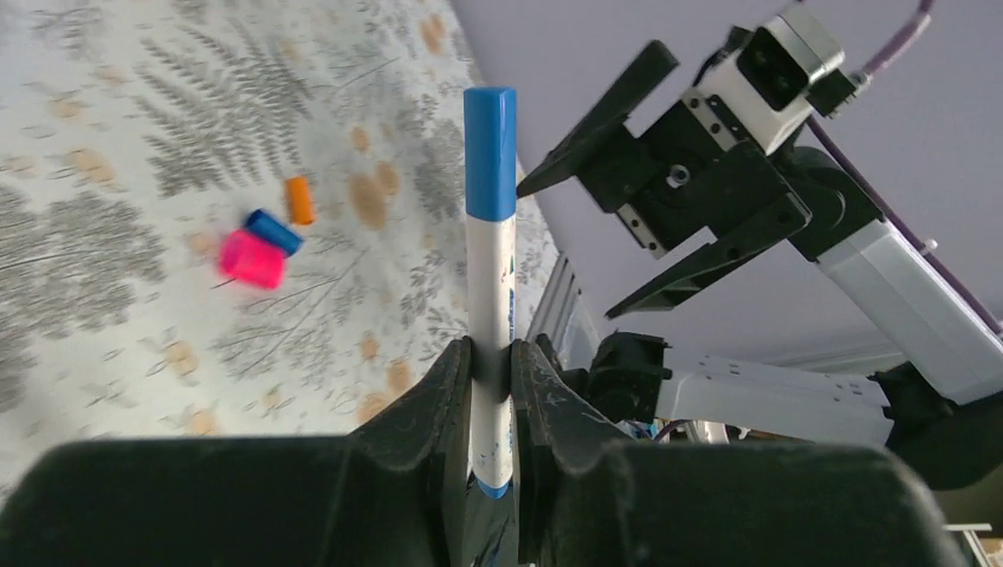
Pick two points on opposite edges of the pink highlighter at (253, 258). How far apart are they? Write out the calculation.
Real size: about 2.6 cm
Edge pixels: (245, 281), (261, 239)
Size in the image = sqrt((261 - 245)^2 + (281 - 239)^2) = 45 px
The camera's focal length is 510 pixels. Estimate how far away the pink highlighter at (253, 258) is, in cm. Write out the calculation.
Distance = focal length * real size / size in the image = 510 * 2.6 / 45 = 29.5 cm
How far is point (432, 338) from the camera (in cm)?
43.8
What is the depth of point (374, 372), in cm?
36.4
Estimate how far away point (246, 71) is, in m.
0.33
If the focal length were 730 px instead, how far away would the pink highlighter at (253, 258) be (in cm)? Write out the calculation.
Distance = focal length * real size / size in the image = 730 * 2.6 / 45 = 42.2 cm
